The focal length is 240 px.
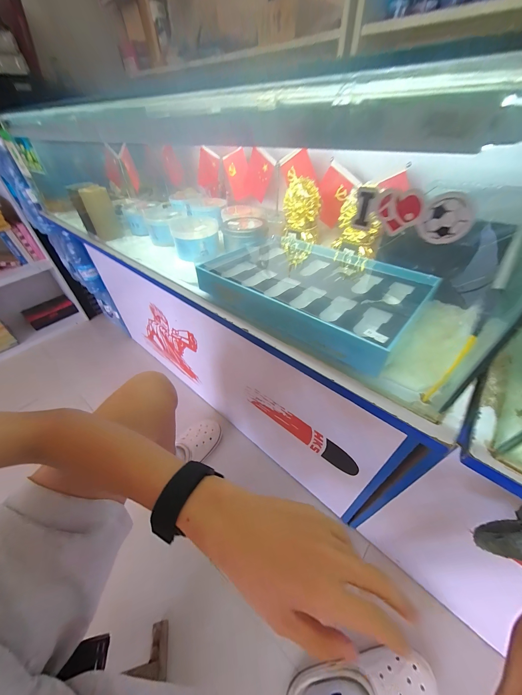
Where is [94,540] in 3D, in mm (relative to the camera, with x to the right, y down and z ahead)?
(-222, 257, 326)

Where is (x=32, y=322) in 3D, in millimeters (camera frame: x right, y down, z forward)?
(-1228, -137, 1315)

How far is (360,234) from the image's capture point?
44.8cm

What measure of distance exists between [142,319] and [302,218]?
91.6cm

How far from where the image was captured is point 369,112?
0.502ft

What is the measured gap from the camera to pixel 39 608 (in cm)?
29.2

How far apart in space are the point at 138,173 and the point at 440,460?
3.765 feet

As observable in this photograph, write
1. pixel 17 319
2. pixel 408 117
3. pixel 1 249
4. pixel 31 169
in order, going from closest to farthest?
pixel 408 117 → pixel 31 169 → pixel 1 249 → pixel 17 319

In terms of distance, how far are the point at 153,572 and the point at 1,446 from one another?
1.954 ft

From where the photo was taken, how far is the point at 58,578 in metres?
0.30

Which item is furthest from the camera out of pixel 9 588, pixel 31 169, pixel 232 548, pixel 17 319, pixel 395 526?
pixel 17 319

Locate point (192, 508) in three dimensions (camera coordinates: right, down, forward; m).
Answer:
(-0.059, 0.139, 0.210)

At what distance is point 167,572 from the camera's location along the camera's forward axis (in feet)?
1.98

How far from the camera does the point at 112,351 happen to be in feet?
4.57

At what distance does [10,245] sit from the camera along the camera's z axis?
3.566ft

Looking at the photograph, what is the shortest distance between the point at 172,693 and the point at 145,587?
1.104 ft

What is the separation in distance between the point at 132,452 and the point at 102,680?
1.044ft

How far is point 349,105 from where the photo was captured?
159mm

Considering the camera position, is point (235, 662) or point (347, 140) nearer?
point (347, 140)

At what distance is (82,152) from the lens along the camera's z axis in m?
0.83

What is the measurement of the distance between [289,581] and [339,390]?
16.6cm

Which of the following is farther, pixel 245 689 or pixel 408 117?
pixel 245 689

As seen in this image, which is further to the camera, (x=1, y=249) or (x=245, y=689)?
(x=1, y=249)
